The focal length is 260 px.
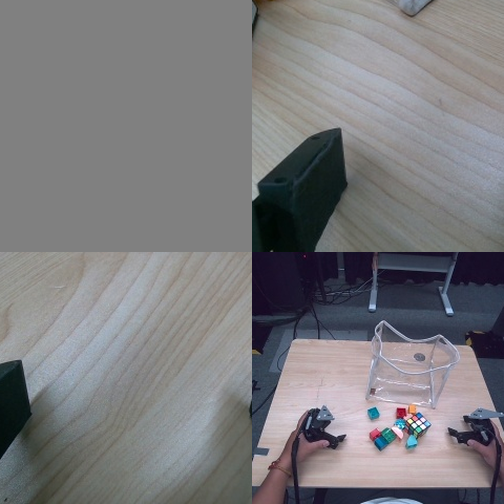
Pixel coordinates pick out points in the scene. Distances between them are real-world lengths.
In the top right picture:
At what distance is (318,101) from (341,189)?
0.164 feet

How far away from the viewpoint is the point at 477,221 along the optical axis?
90 mm

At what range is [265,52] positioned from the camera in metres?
0.150

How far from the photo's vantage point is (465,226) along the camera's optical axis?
0.090 m

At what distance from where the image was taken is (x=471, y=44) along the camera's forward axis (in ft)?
0.440

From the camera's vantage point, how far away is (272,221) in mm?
63

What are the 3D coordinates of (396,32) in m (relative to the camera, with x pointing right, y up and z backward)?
(0.011, 0.053, -0.145)

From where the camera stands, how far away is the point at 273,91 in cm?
13.5

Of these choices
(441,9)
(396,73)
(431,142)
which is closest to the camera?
(431,142)

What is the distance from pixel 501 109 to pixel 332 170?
79 mm

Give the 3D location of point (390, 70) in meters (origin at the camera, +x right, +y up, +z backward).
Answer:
(0.007, 0.029, -0.132)

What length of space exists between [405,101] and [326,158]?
0.180 feet

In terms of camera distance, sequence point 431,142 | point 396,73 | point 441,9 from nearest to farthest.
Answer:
point 431,142 < point 396,73 < point 441,9

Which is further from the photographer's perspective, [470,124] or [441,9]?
[441,9]

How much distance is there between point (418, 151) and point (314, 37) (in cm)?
9.1

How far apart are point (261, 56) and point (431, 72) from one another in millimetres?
91

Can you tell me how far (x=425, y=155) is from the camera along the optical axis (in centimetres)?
10.6

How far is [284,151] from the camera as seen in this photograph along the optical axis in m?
0.117

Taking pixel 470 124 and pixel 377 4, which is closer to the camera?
pixel 470 124

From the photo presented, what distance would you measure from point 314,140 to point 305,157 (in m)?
0.011

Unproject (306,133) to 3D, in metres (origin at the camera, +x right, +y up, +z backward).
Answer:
(-0.031, -0.003, -0.120)

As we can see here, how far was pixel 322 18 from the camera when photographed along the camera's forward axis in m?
0.158

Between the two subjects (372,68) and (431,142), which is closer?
(431,142)
